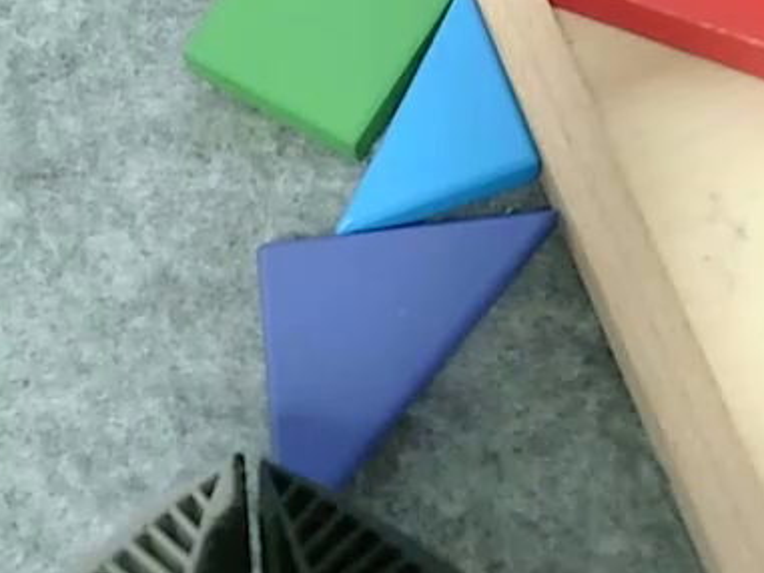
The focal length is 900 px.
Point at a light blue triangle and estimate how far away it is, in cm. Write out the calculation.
Location: (454, 117)
Edge pixels: (400, 107), (537, 179)
Apparent size = √((537 − 400)² + (179 − 107)²) = 155 px
Real size ≈ 2.5 cm
Depth = focal length × real size / apparent size = 900 × 2.5 / 155 = 14.5 cm
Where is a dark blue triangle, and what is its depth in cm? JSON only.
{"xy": [363, 339], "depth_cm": 13.8}
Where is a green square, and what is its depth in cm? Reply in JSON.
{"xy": [323, 19], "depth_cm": 15.0}
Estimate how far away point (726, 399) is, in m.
0.135
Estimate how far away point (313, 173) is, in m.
0.154
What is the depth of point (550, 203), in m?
0.147
